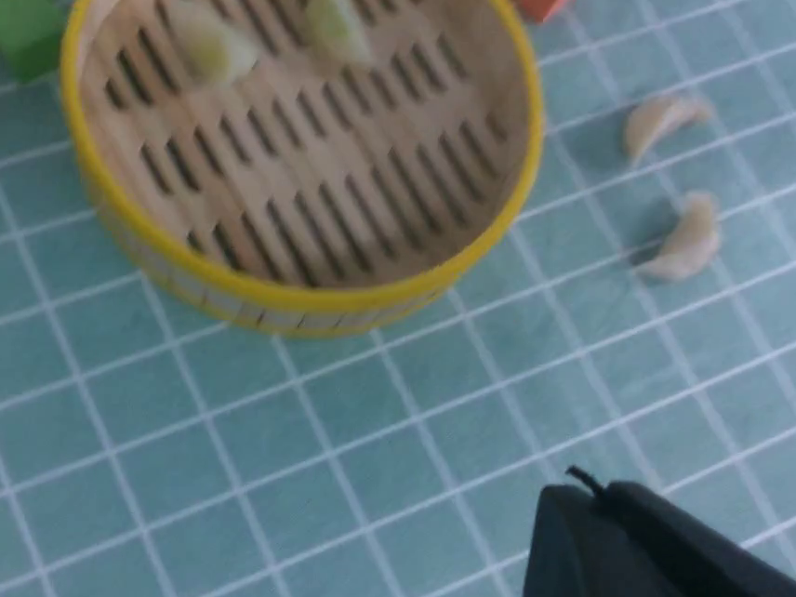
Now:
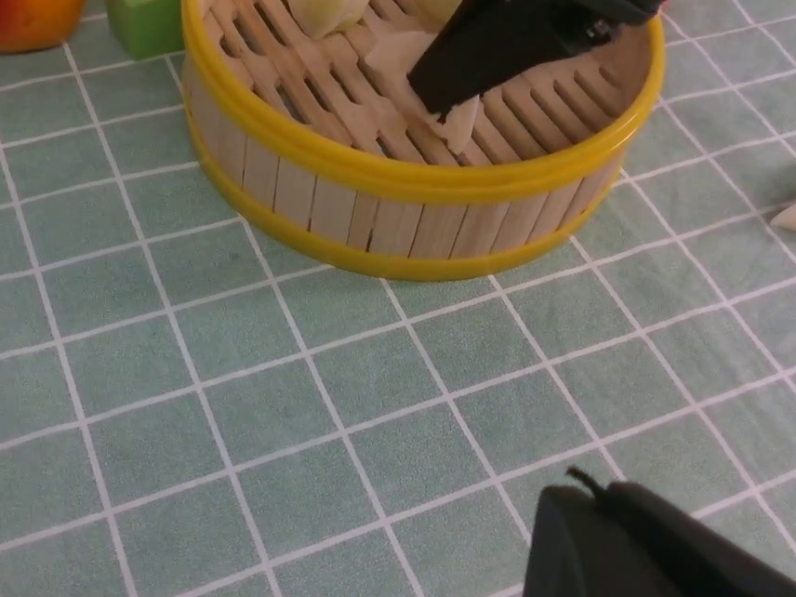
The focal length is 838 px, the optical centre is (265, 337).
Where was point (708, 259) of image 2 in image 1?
[571, 306]
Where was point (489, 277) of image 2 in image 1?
[372, 331]
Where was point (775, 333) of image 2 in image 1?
[619, 380]
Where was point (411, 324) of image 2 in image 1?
[300, 383]
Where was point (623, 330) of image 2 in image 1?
[484, 384]
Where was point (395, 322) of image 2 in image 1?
[286, 381]
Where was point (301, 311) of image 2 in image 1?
[201, 373]
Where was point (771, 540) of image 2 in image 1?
hidden
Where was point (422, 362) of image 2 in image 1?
[305, 430]
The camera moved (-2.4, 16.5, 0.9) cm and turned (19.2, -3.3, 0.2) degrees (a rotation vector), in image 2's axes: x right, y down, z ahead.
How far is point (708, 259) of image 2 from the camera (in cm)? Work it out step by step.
Same point in image 1: (571, 306)
Lens distortion: small
With the camera's turn undone = (571, 306) rotated by (-19.2, 3.3, -0.2) degrees = (643, 596)
Disparity in y = 596 - 259 = 337 px
Pixels from centre = 596 - 337 = 259 px
Depth = (focal length · move down - pixels from centre · move ahead) / disparity = (838 · 16.5 - 259 · 0.9) / 337 = (13827 - 233.1) / 337 = 13593.9 / 337 = 40.3 cm
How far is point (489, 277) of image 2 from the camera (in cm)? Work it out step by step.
Same point in image 1: (372, 331)
Lens distortion: small
With the camera's turn undone = (372, 331) rotated by (-19.2, 3.3, -0.2) degrees = (430, 623)
Disparity in y = 623 - 277 = 346 px
Pixels from centre = 623 - 337 = 286 px
Depth = (focal length · move down - pixels from centre · move ahead) / disparity = (838 · 16.5 - 286 · 0.9) / 346 = (13827 - 257.4) / 346 = 13569.6 / 346 = 39.2 cm
